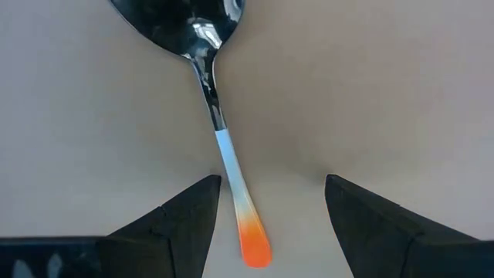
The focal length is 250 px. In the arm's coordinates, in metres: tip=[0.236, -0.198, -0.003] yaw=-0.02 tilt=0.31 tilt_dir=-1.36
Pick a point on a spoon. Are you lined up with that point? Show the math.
Spoon: at (224, 147)
Where the gripper would land: (267, 158)
Gap right in the picture: about -0.020 m
Gap up in the picture: about 0.013 m
Picture right, in the arm's axes = (cos(yaw), sin(yaw)) = (cos(-0.02), sin(-0.02)) = (1.000, -0.020)
Picture up, in the arm's axes = (-sin(yaw), cos(yaw)) = (0.020, 1.000)
Move = gap right * picture right + gap up * picture up = -0.020 * (1.000, -0.020) + 0.013 * (0.020, 1.000) = (-0.020, 0.013) m
Target = tip + move = (0.236, -0.198) + (-0.020, 0.013) = (0.216, -0.185) m
Length of the move = sqrt((-0.020)^2 + 0.013^2) = 0.024 m
Lined up (within 0.02 m)? 0.024 >= 0.02, so no
